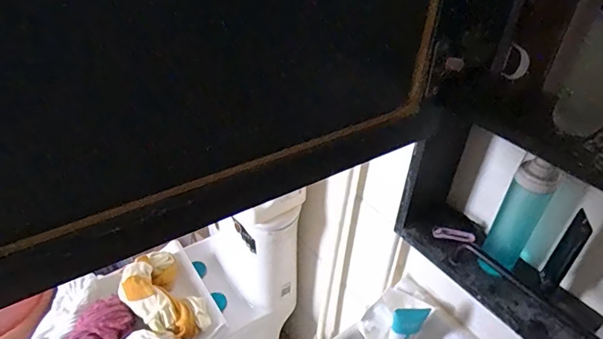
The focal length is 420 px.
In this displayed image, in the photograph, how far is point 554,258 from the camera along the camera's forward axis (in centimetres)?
49.3

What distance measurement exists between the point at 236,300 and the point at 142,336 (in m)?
0.28

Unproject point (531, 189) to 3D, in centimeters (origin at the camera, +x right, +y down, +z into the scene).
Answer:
(26.5, 2.3, 48.3)

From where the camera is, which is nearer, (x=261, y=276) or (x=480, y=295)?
(x=480, y=295)

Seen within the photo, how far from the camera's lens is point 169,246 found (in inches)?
51.08

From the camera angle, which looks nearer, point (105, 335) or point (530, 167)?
point (530, 167)

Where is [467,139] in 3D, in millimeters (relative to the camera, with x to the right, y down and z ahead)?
(231, -42, 582)

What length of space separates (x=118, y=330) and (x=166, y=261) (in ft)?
0.75

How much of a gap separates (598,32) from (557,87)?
0.06 m

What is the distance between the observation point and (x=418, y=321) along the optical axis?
0.70m

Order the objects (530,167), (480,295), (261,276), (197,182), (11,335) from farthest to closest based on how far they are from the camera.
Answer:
(11,335)
(261,276)
(480,295)
(530,167)
(197,182)

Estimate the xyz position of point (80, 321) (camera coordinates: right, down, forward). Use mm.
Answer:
(-549, 377, 1041)

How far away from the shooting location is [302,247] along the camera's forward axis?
1190 millimetres

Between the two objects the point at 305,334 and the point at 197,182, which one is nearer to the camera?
the point at 197,182

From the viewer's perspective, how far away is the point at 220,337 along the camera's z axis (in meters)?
1.16

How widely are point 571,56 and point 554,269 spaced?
0.24m

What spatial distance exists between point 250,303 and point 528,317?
0.85 metres

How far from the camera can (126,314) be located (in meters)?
1.09

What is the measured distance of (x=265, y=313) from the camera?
119.9cm

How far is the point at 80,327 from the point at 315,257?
620 millimetres

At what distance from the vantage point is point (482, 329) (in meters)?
0.71

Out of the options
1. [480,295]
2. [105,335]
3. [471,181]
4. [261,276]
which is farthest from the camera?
[261,276]

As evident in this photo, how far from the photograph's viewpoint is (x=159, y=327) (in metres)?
1.07
